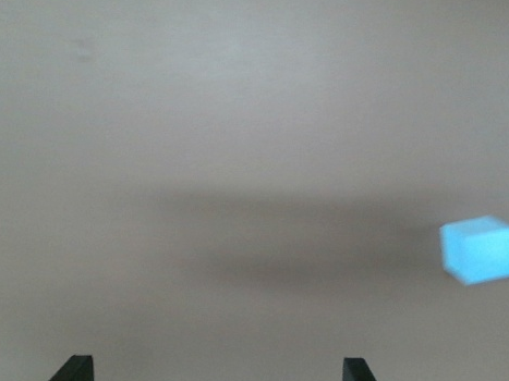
Query: From the jaws, how far left or right is the blue block located at 479,245?
Result: right by 287 mm
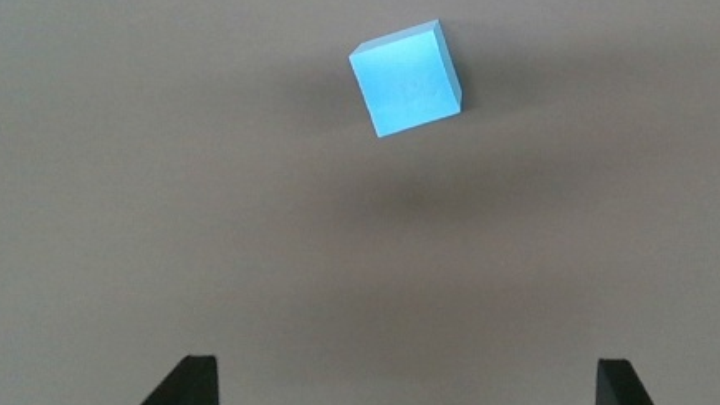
Query: From the jaws, how far left or right is the blue block located at 403,68?
Result: left by 22 mm
